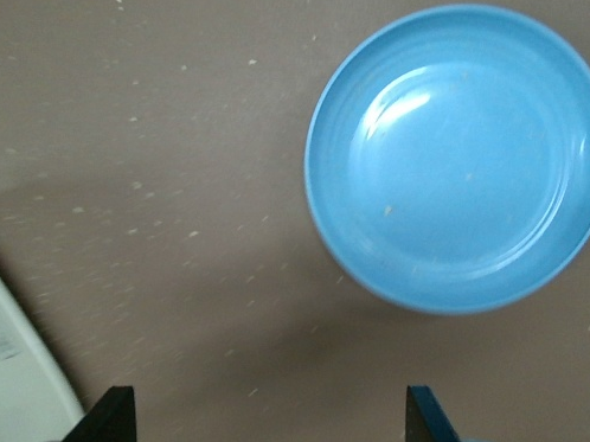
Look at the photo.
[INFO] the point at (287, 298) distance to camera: 339 millimeters
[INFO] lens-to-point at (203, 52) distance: 319 millimeters
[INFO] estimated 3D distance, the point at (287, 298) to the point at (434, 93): 176 millimeters
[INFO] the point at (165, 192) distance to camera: 333 millimeters
